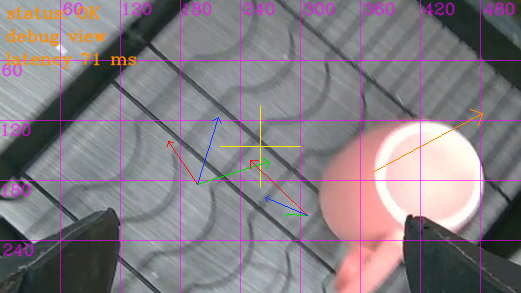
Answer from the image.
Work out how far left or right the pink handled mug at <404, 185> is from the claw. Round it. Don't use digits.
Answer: right by three inches
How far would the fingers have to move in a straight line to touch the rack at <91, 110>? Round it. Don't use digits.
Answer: ten inches
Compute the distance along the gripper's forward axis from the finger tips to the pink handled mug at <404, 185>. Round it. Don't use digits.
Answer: three inches
